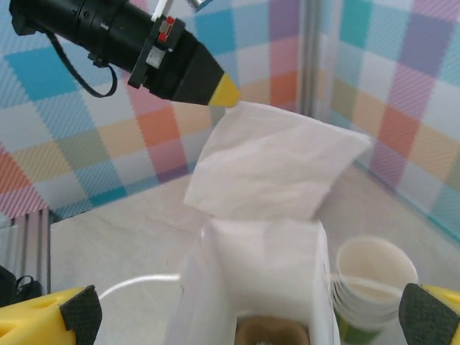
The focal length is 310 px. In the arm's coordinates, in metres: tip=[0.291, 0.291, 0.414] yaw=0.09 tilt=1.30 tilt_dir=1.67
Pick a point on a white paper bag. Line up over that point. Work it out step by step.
White paper bag: pixel (266, 268)
Going straight down, the gripper lands: below the picture
Offset right in the picture ≈ 0.013 m
Offset up in the picture ≈ 0.151 m
Picture right, in the arm's axes = (cos(yaw), sin(yaw)) = (cos(0.09), sin(0.09)) = (0.996, 0.090)
Picture up, in the arm's axes = (-sin(yaw), cos(yaw)) = (-0.090, 0.996)
Move = offset right * picture right + offset up * picture up = 0.013 * (0.996, 0.090) + 0.151 * (-0.090, 0.996) = (-0.001, 0.152) m
Target = tip + move = (0.291, 0.291) + (-0.001, 0.152) = (0.290, 0.443) m
Distance to move = sqrt((-0.001)^2 + 0.152^2) = 0.152 m
Lined up already (within 0.02 m)? 0.152 >= 0.02, so no
